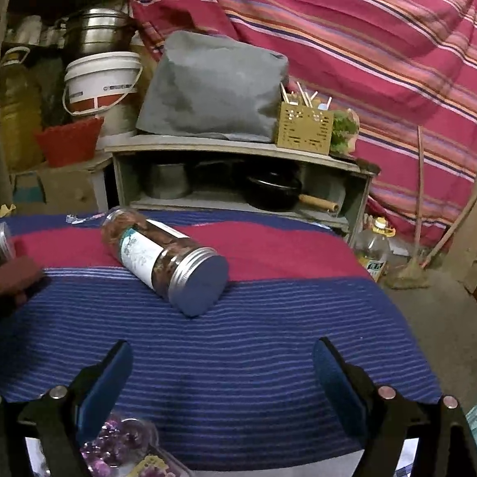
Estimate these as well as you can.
1. Out of the brown-filled jar and the white bucket located at (100,80), which one is the farther away?
The white bucket lies farther out.
2. Wider than 6.8 centimetres? I mean the brown-filled jar. Return a boolean.
False
